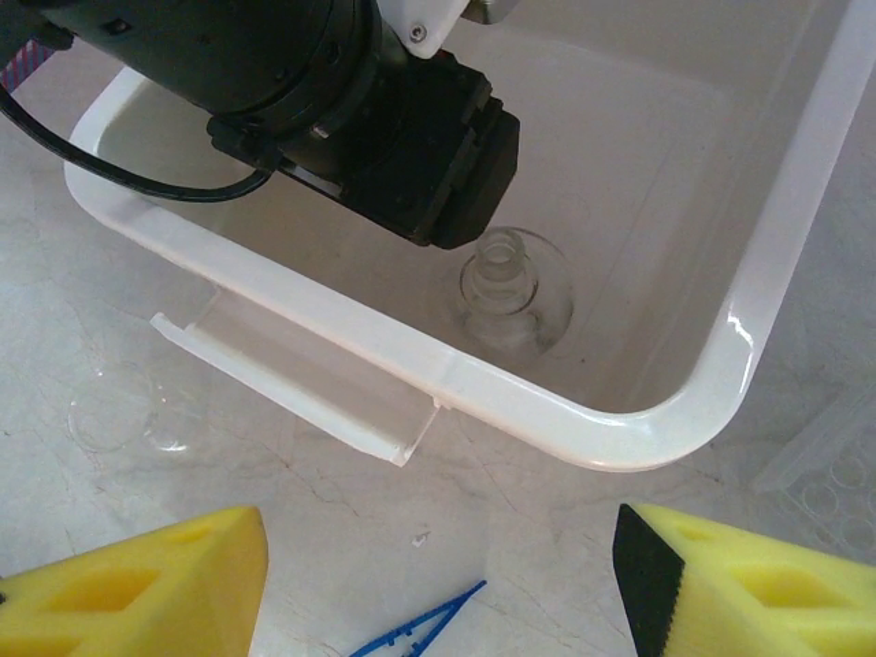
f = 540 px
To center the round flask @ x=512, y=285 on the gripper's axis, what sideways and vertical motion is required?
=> Right 3.6 centimeters, then down 2.0 centimeters.
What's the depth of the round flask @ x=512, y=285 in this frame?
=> Approx. 25.2 centimeters.
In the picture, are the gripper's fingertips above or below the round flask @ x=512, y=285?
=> Below.
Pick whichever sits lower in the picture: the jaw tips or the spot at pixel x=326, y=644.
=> The spot at pixel x=326, y=644.
